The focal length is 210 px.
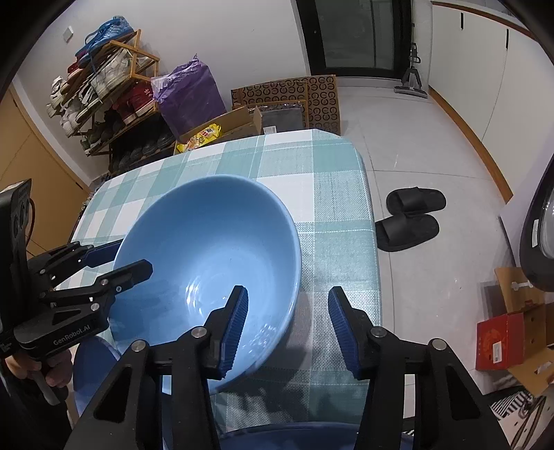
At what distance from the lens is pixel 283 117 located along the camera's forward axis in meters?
0.821

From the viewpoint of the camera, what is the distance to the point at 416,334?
506 mm

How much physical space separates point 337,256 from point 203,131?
2.413 ft

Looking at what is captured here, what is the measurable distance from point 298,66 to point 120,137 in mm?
1104

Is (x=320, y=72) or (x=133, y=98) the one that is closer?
(x=133, y=98)

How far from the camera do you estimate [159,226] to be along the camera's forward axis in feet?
0.578

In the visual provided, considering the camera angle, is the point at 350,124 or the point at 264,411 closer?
the point at 264,411

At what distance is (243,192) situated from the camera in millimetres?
165

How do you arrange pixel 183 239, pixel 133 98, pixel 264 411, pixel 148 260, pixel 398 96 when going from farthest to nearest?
pixel 398 96
pixel 133 98
pixel 183 239
pixel 148 260
pixel 264 411

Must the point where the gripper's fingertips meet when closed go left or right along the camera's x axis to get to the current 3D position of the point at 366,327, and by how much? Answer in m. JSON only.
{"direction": "right", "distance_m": 0.033}

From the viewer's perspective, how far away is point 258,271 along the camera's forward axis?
0.197 metres

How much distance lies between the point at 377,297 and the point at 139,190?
0.443 meters

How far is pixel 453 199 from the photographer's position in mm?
676

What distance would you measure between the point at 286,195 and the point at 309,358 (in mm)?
183

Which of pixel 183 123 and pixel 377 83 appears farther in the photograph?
pixel 377 83

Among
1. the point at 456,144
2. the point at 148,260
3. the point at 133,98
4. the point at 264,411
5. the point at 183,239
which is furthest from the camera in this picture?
the point at 456,144

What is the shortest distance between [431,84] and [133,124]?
76.59 inches

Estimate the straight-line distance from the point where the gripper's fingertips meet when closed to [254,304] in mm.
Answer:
69

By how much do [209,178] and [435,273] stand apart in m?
0.710

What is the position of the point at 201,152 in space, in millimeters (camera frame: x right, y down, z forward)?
(-156, -160, 345)

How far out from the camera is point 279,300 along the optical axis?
0.539ft

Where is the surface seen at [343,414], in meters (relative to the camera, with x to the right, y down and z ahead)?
(0.048, 0.149, 0.131)

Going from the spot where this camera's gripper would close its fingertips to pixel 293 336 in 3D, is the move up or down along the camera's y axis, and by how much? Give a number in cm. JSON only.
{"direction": "down", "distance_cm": 5.0}

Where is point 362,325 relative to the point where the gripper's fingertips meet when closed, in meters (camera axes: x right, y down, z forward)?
(0.032, 0.001, -0.046)

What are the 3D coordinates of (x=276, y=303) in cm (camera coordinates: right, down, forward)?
(-0.8, 5.2, 16.8)

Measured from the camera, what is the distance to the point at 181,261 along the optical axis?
0.200 m

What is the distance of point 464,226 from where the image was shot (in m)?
0.615
